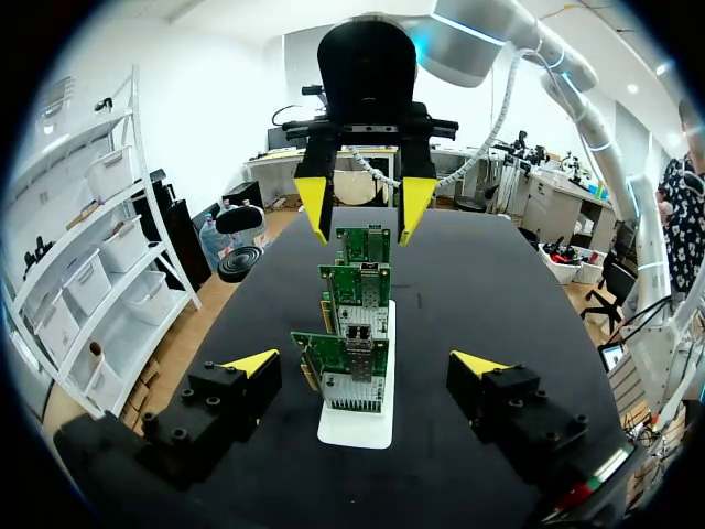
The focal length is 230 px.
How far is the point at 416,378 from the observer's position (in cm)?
26.3

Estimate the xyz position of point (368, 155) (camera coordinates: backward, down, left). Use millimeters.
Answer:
(-2163, -1157, -52)

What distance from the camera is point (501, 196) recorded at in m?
2.224

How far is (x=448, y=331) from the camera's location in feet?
1.050

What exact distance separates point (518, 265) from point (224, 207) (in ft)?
8.357

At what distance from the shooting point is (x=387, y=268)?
203 millimetres

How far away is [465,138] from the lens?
7.955ft

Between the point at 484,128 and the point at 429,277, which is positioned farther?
the point at 484,128

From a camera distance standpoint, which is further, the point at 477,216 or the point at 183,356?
the point at 183,356

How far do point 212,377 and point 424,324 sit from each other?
312 mm

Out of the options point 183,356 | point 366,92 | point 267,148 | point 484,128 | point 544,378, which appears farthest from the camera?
point 267,148

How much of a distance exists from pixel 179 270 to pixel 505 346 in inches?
66.54

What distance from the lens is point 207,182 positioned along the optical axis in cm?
185.6

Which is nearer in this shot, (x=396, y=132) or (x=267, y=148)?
(x=396, y=132)

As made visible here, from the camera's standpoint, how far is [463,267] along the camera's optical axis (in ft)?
1.462

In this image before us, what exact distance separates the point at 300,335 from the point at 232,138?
2.866 meters

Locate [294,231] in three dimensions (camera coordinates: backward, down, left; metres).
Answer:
(-0.602, -0.102, 0.185)

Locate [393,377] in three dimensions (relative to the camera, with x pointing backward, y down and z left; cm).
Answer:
(-26.5, 13.4, -3.8)

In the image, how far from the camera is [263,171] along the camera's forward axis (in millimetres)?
2716

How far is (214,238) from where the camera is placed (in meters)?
1.627

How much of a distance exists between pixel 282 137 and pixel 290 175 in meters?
0.584

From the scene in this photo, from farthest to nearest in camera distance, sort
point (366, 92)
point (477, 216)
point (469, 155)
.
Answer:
point (469, 155) → point (477, 216) → point (366, 92)

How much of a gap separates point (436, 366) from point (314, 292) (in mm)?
239
